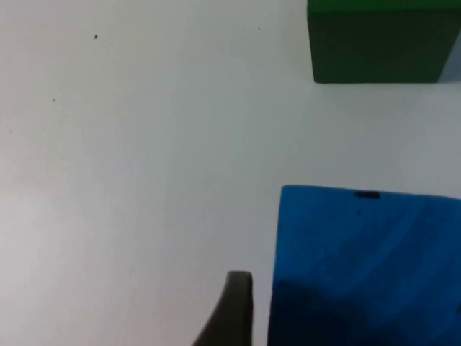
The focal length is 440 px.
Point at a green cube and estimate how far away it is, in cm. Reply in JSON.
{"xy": [378, 43], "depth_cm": 16.5}
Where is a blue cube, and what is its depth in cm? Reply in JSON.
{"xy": [367, 267], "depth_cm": 11.5}
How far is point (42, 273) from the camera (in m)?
0.200
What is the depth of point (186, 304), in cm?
18.1
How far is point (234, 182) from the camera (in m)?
0.190
